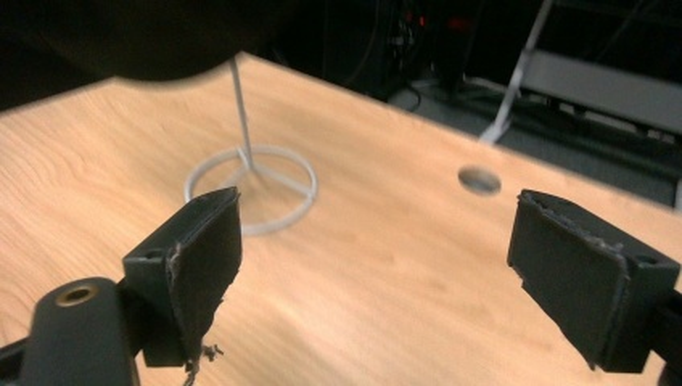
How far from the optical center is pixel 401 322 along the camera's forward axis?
0.898ft

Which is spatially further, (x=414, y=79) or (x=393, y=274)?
(x=414, y=79)

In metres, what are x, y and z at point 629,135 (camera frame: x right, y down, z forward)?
(1.469, -0.288, 1.761)

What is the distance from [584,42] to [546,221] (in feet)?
5.918

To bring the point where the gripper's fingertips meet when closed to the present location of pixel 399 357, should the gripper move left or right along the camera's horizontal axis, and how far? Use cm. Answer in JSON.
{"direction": "right", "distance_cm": 3.4}

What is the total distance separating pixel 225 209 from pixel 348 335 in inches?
8.30

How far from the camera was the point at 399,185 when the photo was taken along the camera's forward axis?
1.328ft

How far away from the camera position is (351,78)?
1.683m

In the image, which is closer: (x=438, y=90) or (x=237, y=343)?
(x=237, y=343)

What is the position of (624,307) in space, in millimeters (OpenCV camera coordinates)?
(50, 20, 61)

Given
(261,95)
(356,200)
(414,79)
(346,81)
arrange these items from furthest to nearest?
(414,79)
(346,81)
(261,95)
(356,200)

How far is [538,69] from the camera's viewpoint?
4.868 ft

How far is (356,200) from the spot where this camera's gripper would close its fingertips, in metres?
0.268

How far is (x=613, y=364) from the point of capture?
0.214 feet

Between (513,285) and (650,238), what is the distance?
0.585 ft

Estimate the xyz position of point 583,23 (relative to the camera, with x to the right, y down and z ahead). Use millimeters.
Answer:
(991, -692, 1417)

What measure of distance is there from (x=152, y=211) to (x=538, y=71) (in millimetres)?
1628

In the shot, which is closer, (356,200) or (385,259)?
(385,259)

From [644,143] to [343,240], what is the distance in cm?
205.9

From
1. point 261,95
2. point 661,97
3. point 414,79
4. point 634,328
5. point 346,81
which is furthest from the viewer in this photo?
point 414,79

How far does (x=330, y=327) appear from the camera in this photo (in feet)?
0.875

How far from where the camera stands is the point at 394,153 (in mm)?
454

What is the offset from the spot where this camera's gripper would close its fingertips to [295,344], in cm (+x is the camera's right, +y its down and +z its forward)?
(-4.2, 10.5, 14.2)

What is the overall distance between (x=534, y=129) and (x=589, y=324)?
198.0cm

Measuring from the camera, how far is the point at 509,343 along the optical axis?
0.266 m

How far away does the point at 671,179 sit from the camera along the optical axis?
58.77 inches

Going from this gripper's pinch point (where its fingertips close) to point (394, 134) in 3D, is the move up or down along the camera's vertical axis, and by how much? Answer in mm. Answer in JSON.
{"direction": "up", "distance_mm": 88}
